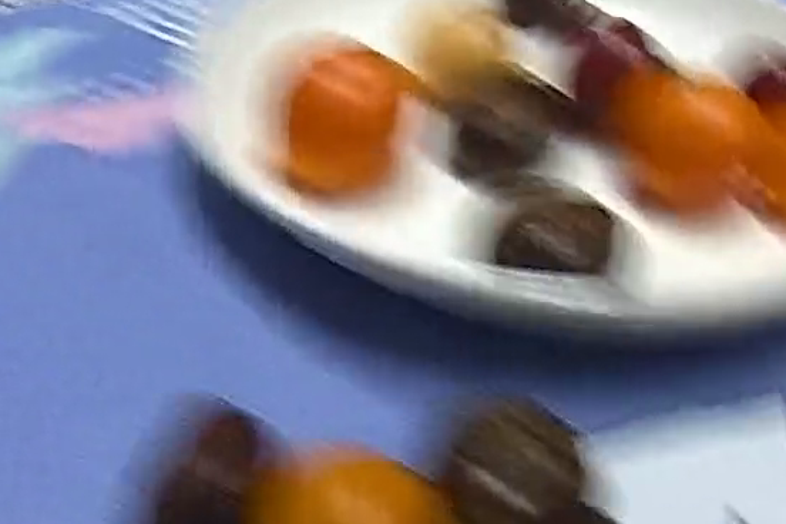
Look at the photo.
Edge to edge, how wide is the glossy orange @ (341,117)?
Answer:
That'd be about 3.4 cm.
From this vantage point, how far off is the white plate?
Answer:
Depth: 29.1 cm.
